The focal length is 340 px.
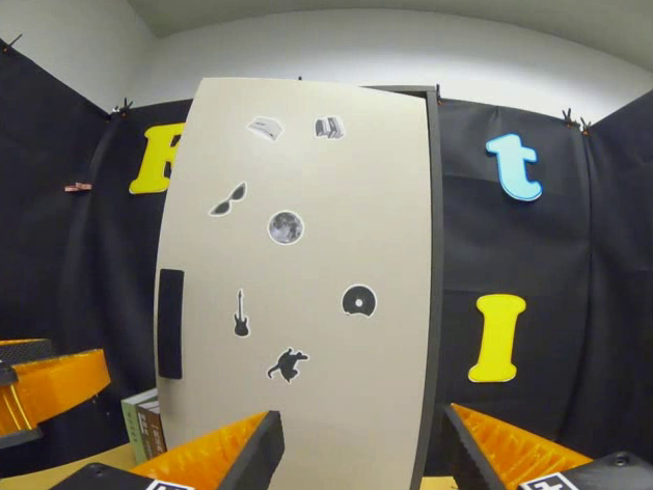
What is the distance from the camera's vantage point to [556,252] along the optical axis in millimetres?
841

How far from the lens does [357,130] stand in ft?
1.44

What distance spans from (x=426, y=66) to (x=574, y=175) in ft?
2.40

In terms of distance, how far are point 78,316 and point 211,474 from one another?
1.02 meters

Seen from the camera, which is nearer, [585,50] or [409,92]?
[409,92]

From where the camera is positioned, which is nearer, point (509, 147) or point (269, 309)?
point (269, 309)

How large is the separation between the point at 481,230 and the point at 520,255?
0.488 ft

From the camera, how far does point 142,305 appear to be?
821 mm

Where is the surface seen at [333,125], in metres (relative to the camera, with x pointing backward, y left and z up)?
(-0.438, -0.008, 0.189)

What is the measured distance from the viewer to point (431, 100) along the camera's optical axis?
0.46 metres

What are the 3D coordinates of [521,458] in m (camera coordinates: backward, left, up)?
(-0.075, -0.063, -0.079)

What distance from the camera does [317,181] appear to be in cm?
42.0

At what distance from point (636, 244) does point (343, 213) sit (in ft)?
2.89

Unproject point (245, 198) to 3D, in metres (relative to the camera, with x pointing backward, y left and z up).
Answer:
(-0.411, 0.103, 0.067)

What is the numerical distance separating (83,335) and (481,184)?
4.249ft

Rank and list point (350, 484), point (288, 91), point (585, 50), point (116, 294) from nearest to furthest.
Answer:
point (350, 484) → point (288, 91) → point (116, 294) → point (585, 50)

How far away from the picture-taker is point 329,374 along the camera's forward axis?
374mm

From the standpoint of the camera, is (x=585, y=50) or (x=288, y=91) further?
(x=585, y=50)

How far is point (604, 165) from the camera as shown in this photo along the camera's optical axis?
2.597 feet

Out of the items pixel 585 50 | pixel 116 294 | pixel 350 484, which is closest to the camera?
pixel 350 484

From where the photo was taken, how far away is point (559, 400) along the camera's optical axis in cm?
75.7

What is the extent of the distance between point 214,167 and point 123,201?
665 mm

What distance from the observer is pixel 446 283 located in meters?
0.85
